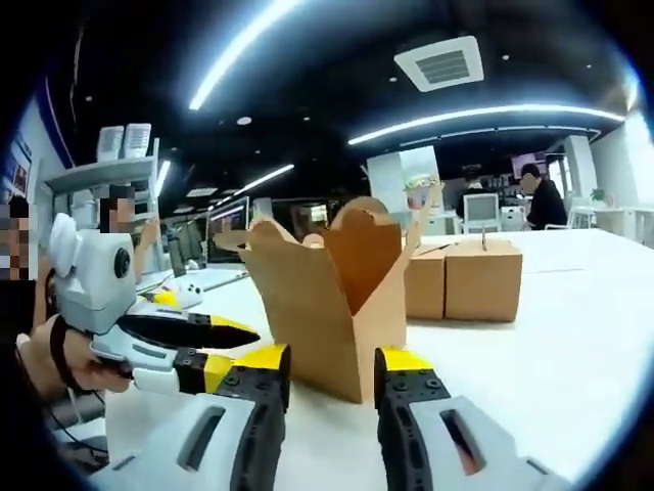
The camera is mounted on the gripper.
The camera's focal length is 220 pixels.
**Can you tell how far the spot at pixel (394, 244) is from the camera? Give it in centimetres. No need to be exact. Write numbers in words.**
Twenty centimetres.

**Can you tell how far the spot at pixel (374, 128) is from the camera? Give it in centimetres. No need to be exact. Write numbers in words.**
Three hundred forty-seven centimetres.

**Can you tell how far the spot at pixel (296, 389) is from the camera? Give it in centimetres. No need to be exact. Write numbers in words.**
Sixteen centimetres.

**Can you tell how far the spot at pixel (269, 262) is from the camera? Give it in centimetres. No need to be exact. Write numbers in words.**
Fourteen centimetres.

**Can you tell how far the spot at pixel (316, 129) is from the camera? Give it in centimetres. No need to be exact. Write numbers in words.**
Three hundred thirty-five centimetres.

**Can you tell how far the spot at pixel (278, 149) is from the camera? Give it in centimetres. No need to be exact. Write numbers in words.**
Three hundred ninety-eight centimetres.

**How far is the spot at pixel (418, 199) from where the picture was taken? Give it in centimetres. No need to be exact. Write numbers in words.**
Three hundred sixty-eight centimetres.

